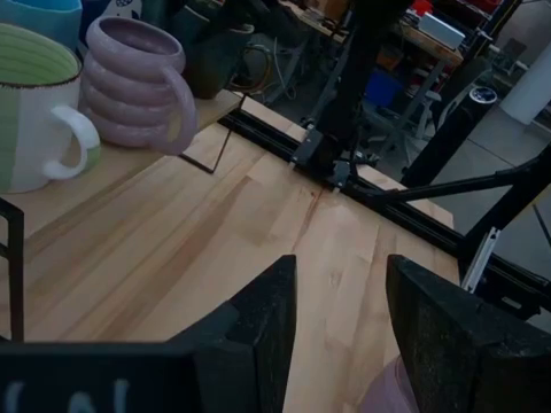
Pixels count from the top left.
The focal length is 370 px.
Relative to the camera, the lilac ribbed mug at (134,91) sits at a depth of thirty-three centimetres.
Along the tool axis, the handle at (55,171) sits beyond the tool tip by seventeen centimetres.
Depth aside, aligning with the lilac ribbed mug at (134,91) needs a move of seventeen centimetres to the left and four centimetres up.
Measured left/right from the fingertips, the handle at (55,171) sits twenty centimetres to the left.
